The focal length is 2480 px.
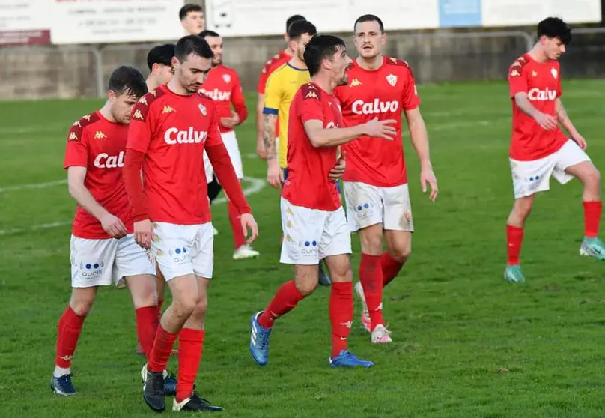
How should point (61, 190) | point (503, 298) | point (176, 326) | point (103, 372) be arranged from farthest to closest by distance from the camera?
point (61, 190) > point (503, 298) > point (103, 372) > point (176, 326)

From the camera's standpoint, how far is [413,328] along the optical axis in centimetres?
1898

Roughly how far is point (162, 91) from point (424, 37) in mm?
54287

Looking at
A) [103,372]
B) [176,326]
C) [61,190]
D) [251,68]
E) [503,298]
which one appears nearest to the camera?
[176,326]

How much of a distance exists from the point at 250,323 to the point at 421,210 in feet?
42.2

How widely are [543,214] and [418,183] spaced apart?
5742 mm

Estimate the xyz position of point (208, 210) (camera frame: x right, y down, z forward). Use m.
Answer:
(-0.56, 0.01, 14.67)

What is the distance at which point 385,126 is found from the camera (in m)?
14.7

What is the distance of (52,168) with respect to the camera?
42.0m

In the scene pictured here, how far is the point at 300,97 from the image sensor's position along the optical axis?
15.9m

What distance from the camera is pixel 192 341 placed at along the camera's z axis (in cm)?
1423

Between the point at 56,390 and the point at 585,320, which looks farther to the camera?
the point at 585,320

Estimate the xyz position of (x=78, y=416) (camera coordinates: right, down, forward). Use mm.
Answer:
(-1277, 1179, 14133)

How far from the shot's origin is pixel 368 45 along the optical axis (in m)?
18.0

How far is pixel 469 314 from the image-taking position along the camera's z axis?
65.2 feet

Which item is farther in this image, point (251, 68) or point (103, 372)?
point (251, 68)

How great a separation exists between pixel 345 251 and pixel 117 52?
53449 mm

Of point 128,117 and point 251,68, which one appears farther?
point 251,68

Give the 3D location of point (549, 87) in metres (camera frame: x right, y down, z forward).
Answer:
(2.27, -1.12, 22.86)

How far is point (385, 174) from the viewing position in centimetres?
1833

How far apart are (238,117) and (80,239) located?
1087 cm

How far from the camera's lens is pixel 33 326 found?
20.1 metres

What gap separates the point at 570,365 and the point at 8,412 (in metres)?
3.65
